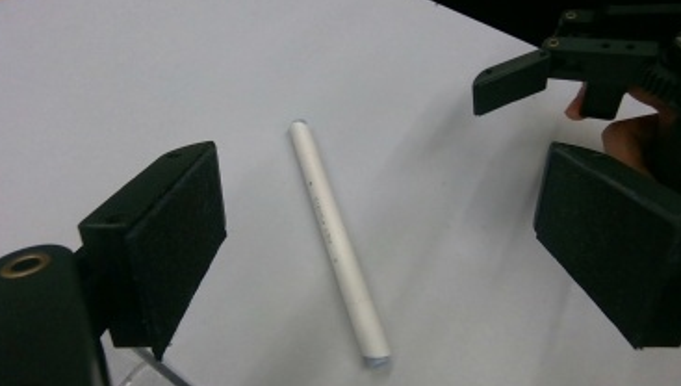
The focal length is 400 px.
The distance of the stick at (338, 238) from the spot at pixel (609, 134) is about 15.4 centimeters.
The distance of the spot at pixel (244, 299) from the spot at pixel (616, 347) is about 19.1 centimeters.
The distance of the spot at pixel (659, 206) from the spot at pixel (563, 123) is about 24.9 centimeters.
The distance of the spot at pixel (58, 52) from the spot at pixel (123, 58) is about 4.3 centimeters.
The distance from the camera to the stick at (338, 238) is 21.1 centimeters.
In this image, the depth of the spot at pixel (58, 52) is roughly 28.1 centimeters.
